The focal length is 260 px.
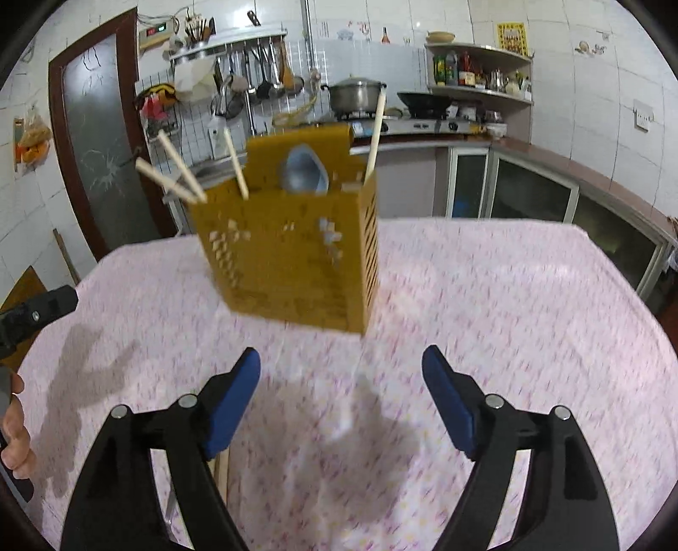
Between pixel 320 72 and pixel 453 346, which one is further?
pixel 320 72

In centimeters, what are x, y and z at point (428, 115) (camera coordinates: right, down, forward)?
(45.6, -84.5, 110.1)

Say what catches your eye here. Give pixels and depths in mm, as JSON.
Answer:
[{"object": "pale wooden stick", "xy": [223, 466], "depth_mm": 136}]

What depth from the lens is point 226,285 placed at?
0.795 ft

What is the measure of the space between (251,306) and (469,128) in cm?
139.0

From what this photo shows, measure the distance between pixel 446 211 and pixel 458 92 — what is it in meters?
0.966

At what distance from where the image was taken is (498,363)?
0.183m

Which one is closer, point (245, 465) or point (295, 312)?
point (245, 465)

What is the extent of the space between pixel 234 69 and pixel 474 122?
1.417m

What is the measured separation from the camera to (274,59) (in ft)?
2.949

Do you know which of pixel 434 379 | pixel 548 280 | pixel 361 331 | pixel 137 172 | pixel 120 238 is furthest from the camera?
pixel 120 238

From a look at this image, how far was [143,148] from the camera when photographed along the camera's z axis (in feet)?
3.139

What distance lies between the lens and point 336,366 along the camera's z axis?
8.03 inches

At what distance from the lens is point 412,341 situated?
0.709 ft

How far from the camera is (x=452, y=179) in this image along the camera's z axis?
1.134 m

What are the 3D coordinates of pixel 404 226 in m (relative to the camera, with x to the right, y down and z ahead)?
(0.095, -0.078, 0.373)

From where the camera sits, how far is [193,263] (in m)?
0.350

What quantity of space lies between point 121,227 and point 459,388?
5.730ft
